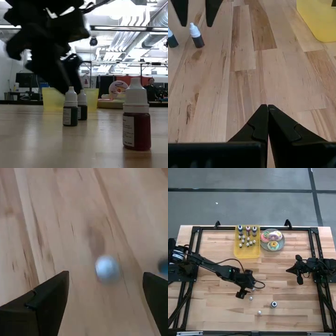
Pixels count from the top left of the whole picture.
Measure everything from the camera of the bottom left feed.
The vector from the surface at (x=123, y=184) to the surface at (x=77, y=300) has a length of 5.2 inches.
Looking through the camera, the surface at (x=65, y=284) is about 3.7 inches away.
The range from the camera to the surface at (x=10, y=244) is 6.3 inches.
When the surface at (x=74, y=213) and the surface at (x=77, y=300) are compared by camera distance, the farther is the surface at (x=74, y=213).
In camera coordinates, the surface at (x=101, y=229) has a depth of 6.1 inches.
